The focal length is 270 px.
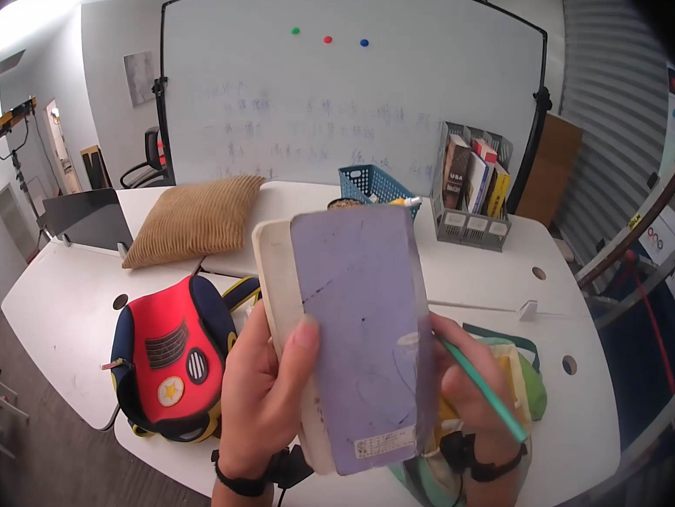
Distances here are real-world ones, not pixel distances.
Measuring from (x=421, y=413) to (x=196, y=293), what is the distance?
0.422 m

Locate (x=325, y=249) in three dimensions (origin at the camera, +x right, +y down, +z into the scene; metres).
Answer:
(-0.008, -0.002, 0.169)

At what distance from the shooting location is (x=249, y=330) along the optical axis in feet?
0.513

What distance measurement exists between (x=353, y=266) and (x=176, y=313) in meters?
0.464

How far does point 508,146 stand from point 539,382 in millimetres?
682

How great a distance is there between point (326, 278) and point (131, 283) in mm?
717

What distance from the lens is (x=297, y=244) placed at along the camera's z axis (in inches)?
6.52

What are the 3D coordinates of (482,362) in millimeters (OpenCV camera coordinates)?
(121, 87, 182)

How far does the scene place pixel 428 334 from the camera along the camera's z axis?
0.220 metres

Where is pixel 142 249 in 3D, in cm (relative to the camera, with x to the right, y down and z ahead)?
(-54.1, -1.7, 59.5)

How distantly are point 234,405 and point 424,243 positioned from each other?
2.303 ft

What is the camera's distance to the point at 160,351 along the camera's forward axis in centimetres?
40.7

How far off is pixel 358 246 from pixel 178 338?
1.460ft

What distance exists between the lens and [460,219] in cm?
69.4

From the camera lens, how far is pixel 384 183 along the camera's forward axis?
83.3 cm

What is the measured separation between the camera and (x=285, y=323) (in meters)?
0.162

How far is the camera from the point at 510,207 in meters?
0.845

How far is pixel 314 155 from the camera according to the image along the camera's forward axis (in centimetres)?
90.8
